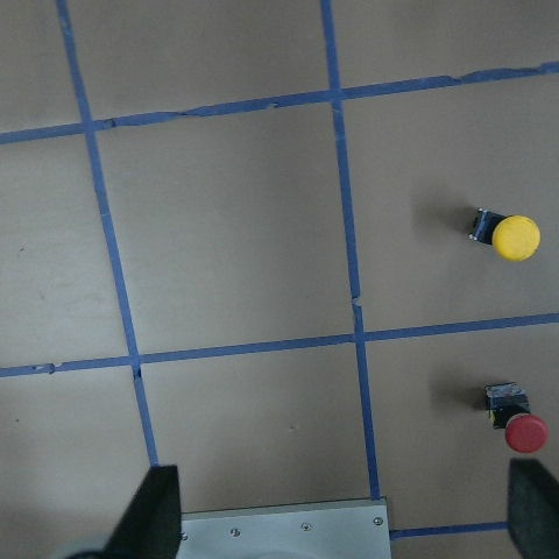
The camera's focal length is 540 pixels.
Distance from the jaw tips to the yellow button at [516, 238] along the approach axis? Answer in a sentence.
The yellow button at [516, 238] lies ahead of the gripper tips, along the gripper axis, by 0.300 m.

How much reach is still needed along the approach axis to get level with the cap at [526, 431]? Answer in a sentence.
The approach-axis offset between the TCP and the cap at [526, 431] is 0.325 m.

Could you tell me the side and height adjustment to line the gripper up with the yellow button at [516, 238]? Answer in a sentence.
To aim the arm at the yellow button at [516, 238], jog it 0.167 m right and 0.059 m up.

How far should the hand move laterally to line up with the cap at [526, 431]? Answer in a sentence.
I need to move sideways to line up with the cap at [526, 431], and the move is 0.194 m right.

